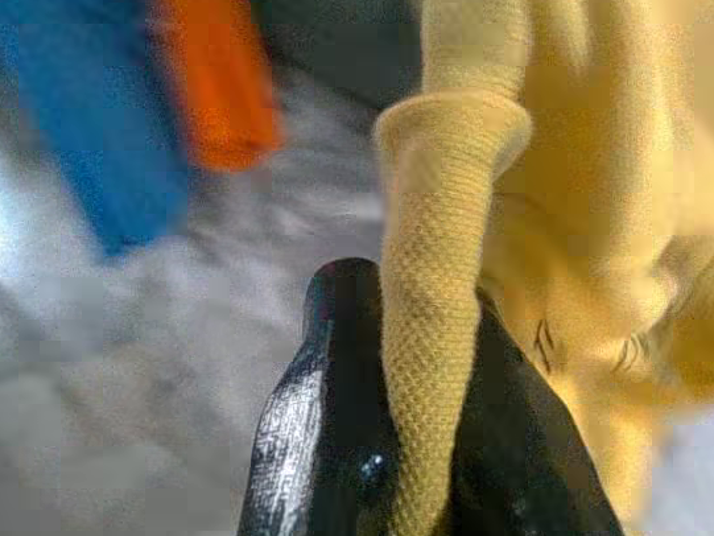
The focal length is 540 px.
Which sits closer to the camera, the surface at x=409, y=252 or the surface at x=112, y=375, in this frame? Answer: the surface at x=409, y=252
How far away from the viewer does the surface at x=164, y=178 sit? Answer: 33.3 inches
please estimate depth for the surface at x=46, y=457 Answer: 32.9 inches
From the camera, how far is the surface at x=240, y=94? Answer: 33.1 inches
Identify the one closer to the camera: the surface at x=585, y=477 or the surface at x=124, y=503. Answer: the surface at x=585, y=477
